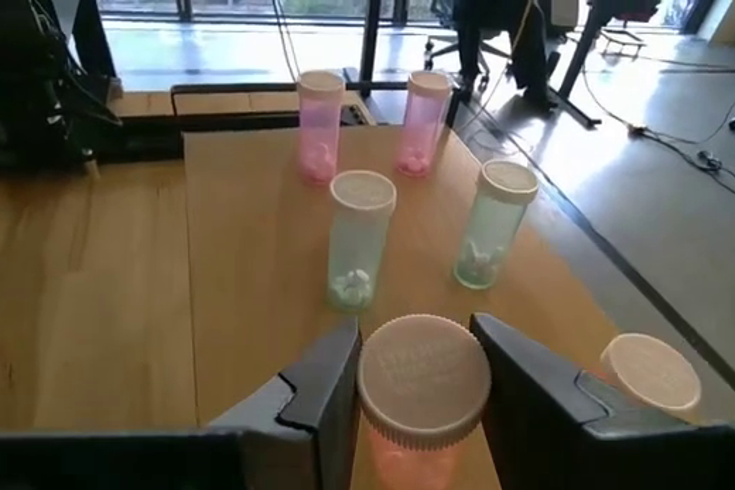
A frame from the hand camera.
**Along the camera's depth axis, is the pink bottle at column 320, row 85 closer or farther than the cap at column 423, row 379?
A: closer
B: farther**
B: farther

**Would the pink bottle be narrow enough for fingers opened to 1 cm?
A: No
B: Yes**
A: No

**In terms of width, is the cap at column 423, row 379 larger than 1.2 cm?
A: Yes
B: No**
A: Yes

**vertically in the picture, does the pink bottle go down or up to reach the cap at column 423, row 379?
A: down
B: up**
A: down

